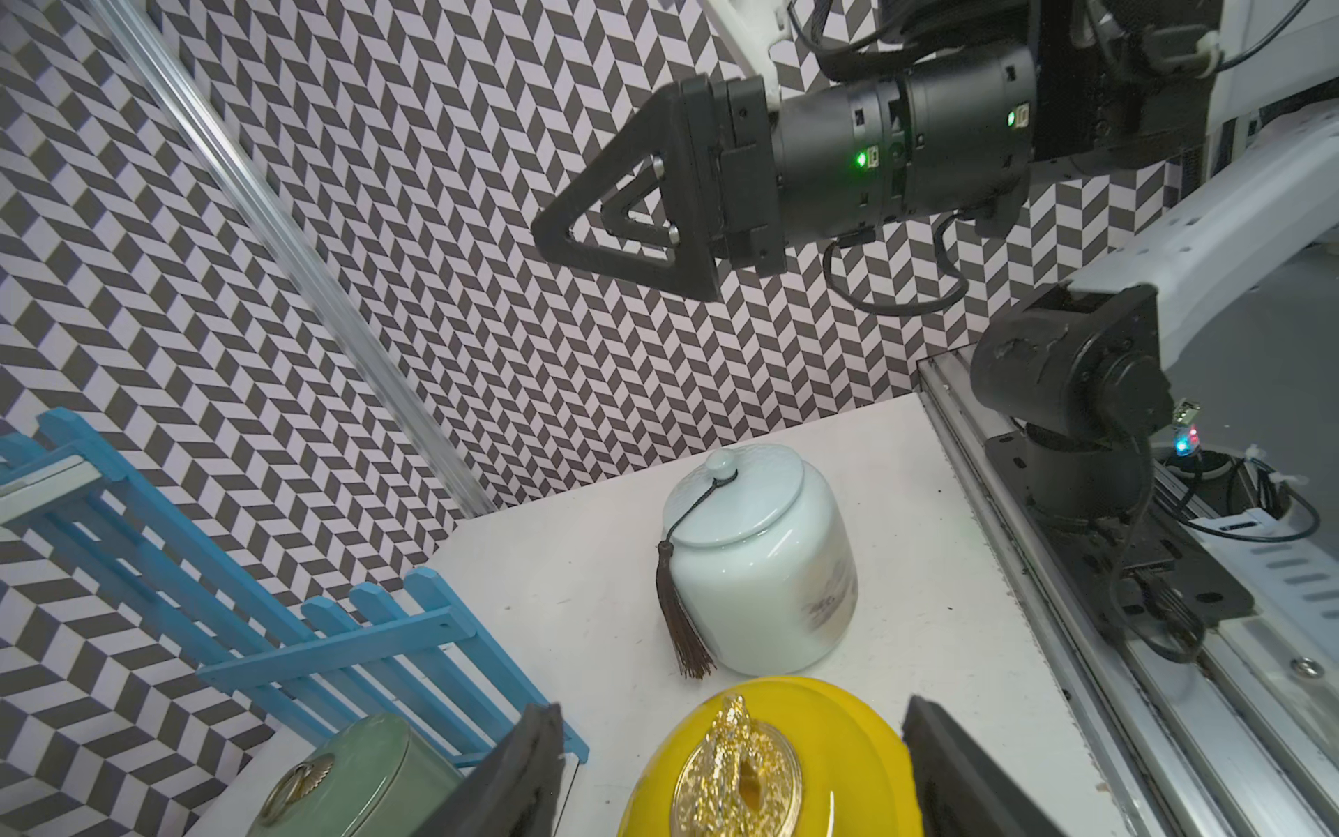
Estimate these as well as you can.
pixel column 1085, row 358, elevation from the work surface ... 138 millimeters
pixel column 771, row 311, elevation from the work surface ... 116 millimeters
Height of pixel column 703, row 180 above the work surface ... 277 millimeters
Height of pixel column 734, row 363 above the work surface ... 68 millimeters
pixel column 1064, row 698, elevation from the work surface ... 0 millimeters
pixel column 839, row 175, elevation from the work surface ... 258 millimeters
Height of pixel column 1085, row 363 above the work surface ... 136 millimeters
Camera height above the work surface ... 278 millimeters
